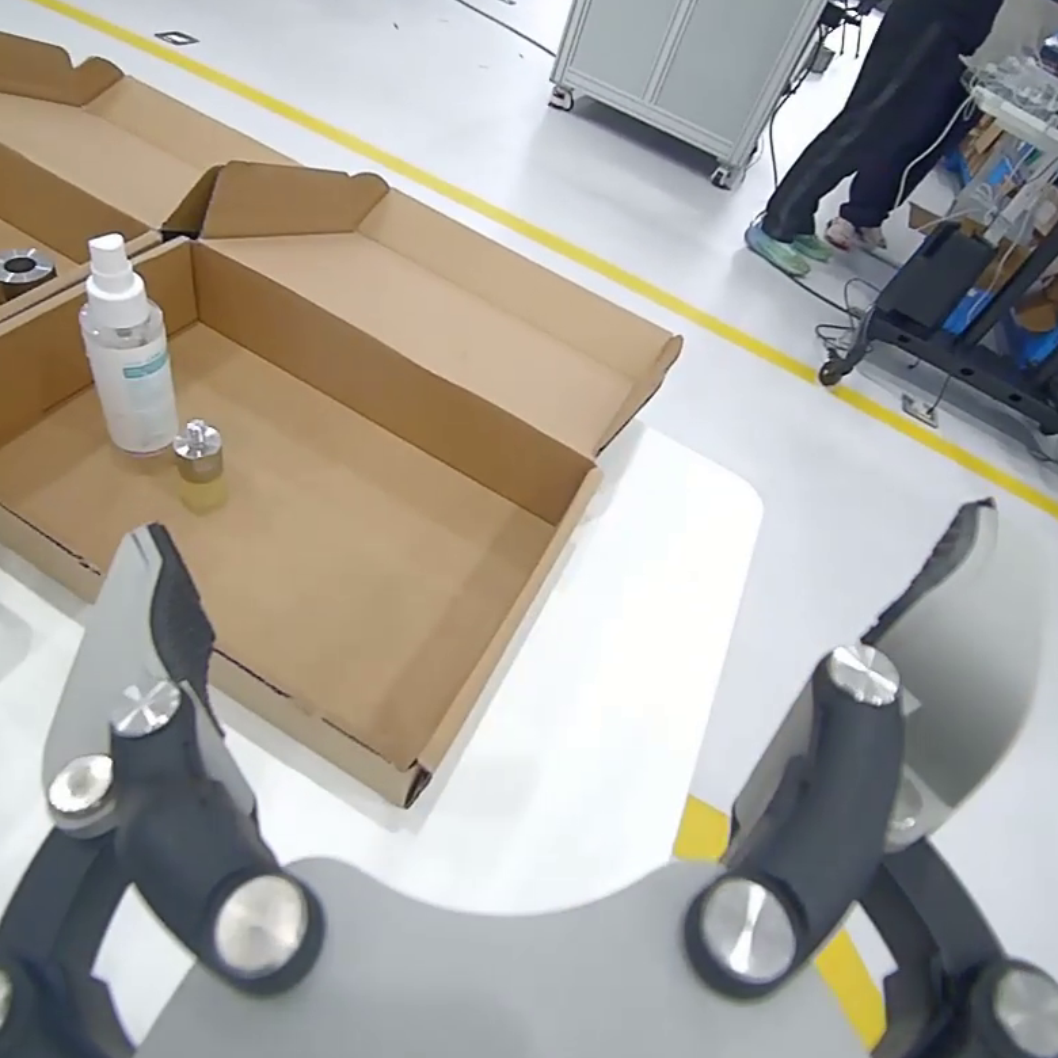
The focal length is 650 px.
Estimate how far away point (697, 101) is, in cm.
242.6
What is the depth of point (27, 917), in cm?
7.0
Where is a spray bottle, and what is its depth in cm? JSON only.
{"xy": [124, 346], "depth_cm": 33.8}
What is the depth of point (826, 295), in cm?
219.5
